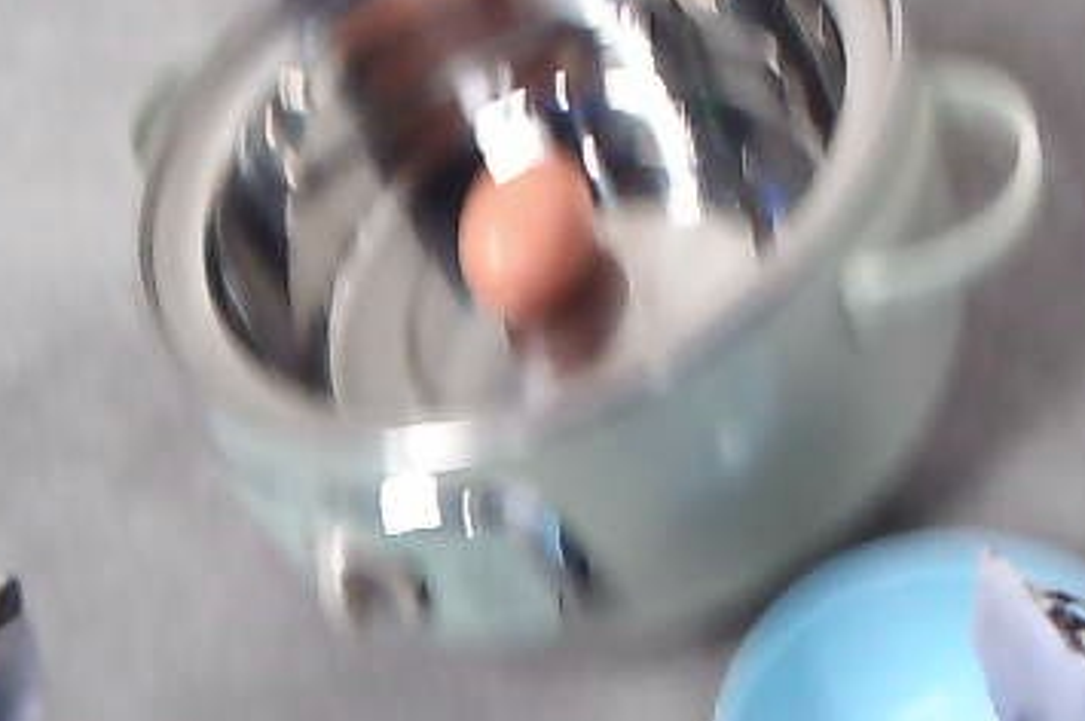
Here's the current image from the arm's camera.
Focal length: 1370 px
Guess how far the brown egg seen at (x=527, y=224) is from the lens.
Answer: The camera sees the brown egg seen at (x=527, y=224) at a depth of 44 cm.
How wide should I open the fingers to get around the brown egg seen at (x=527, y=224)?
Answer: The width across the brown egg seen at (x=527, y=224) works out to 4 cm.
